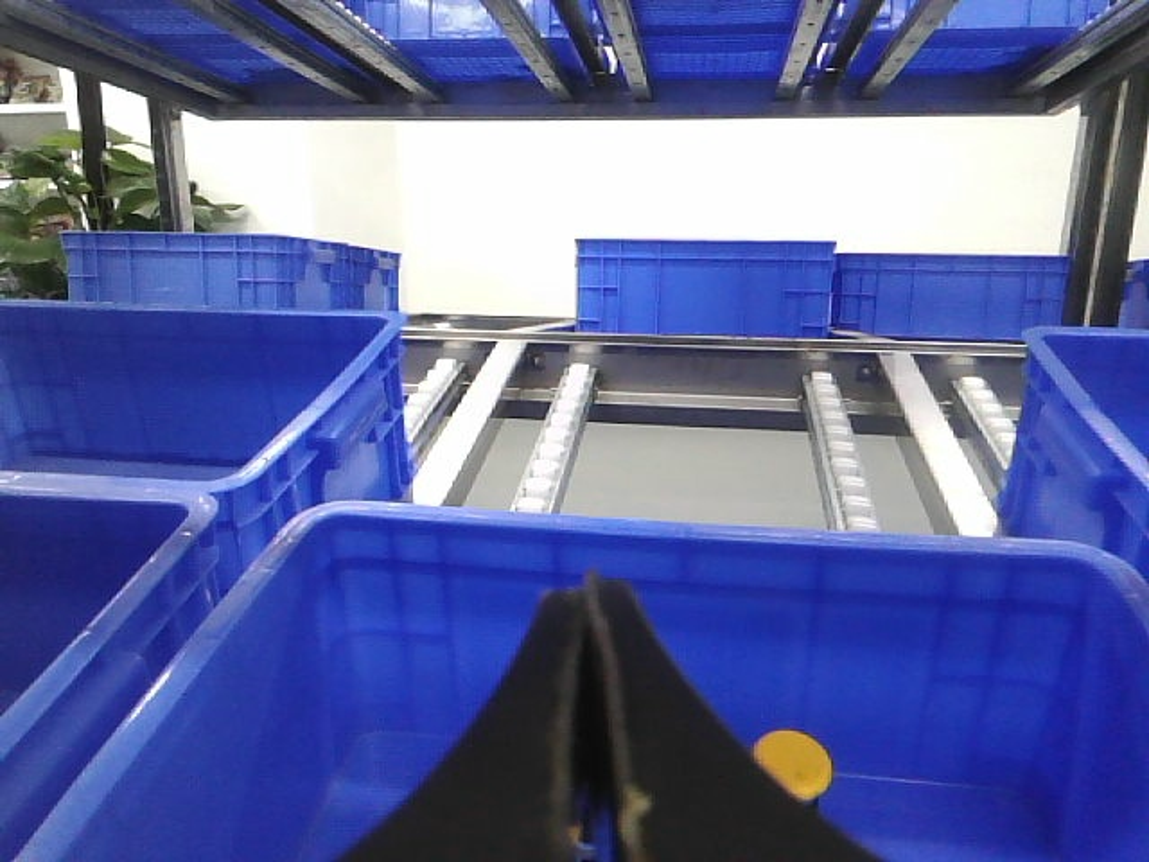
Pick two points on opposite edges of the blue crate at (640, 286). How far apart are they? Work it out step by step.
Physical span ≈ 42.1 cm
Edge pixels: (578, 285), (830, 290)
Span in pixels = √((830 - 578)² + (290 - 285)²) = 252 px
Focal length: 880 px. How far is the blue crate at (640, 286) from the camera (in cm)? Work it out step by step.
Depth = focal length × physical span / span in pixels = 880 × 42.1 / 252 = 147.0 cm
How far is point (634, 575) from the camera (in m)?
0.479
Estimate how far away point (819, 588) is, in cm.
46.7
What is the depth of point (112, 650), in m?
0.405
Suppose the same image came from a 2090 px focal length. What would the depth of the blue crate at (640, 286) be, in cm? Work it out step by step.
Depth = focal length × physical span / span in pixels = 2090 × 42.1 / 252 = 349.2 cm
